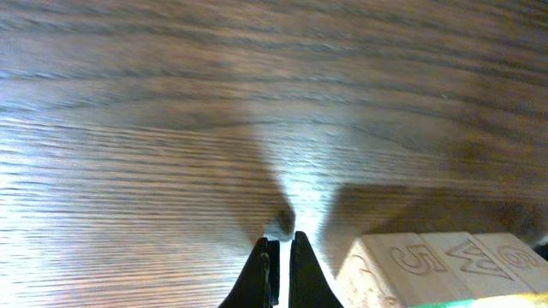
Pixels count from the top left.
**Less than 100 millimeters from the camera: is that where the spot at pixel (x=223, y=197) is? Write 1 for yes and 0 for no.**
1

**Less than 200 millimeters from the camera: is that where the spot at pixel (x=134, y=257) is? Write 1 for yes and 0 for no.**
1

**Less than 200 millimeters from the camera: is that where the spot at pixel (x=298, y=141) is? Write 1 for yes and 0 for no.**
1

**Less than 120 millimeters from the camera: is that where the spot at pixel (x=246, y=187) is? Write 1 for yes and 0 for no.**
1

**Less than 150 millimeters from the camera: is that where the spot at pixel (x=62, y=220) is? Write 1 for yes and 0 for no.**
1

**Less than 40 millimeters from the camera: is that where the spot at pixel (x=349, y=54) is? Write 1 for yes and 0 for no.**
0

